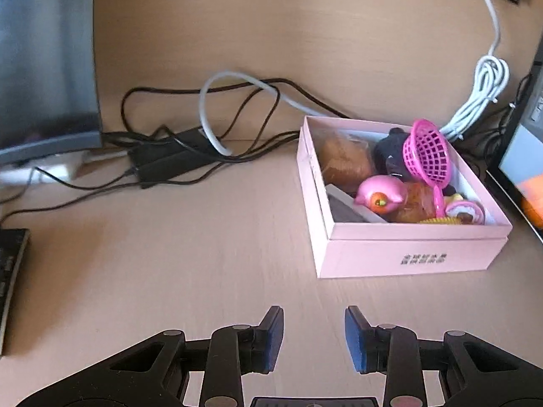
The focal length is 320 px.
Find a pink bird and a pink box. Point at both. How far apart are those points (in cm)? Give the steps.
Pink bird: pixel (381, 193), depth: about 27.7 cm
Pink box: pixel (346, 250), depth: about 26.4 cm
Difference in the image plane: about 6.0 cm
Depth difference = 27.7 - 26.4 = 1.3 cm
Distance = sqrt(difference in the image plane^2 + depth difference^2) = sqrt(6.0^2 + 1.3^2) = 6.1 cm
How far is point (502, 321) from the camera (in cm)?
27.9
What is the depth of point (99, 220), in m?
0.30
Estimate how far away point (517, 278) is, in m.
0.32
